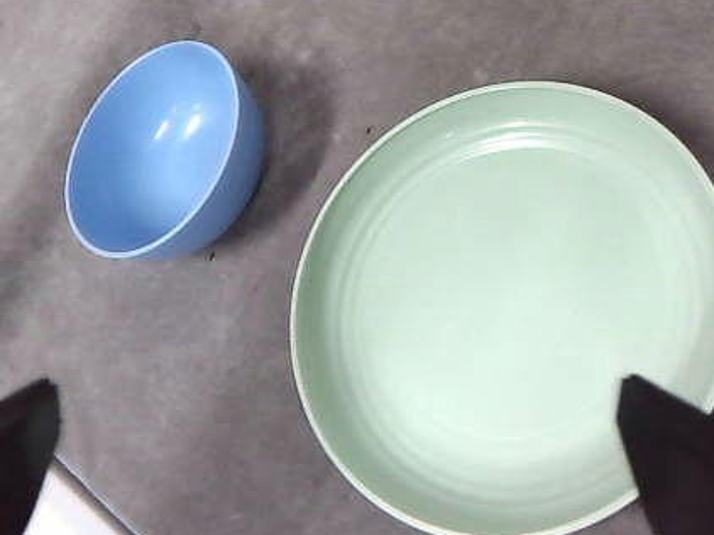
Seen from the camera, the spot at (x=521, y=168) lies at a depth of 36 cm.
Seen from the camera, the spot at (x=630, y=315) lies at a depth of 32 cm.
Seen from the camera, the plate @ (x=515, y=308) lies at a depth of 34 cm.
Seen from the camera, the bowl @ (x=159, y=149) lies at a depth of 49 cm.
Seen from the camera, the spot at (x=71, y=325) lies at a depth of 51 cm.
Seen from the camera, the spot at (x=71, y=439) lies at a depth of 47 cm.
